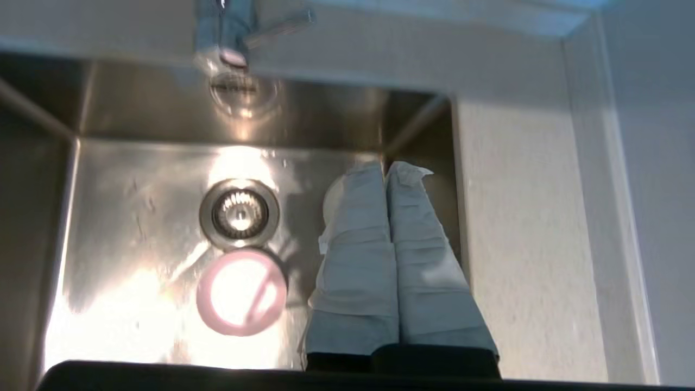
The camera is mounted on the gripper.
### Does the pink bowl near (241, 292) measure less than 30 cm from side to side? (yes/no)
yes

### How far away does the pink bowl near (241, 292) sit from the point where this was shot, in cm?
54.4

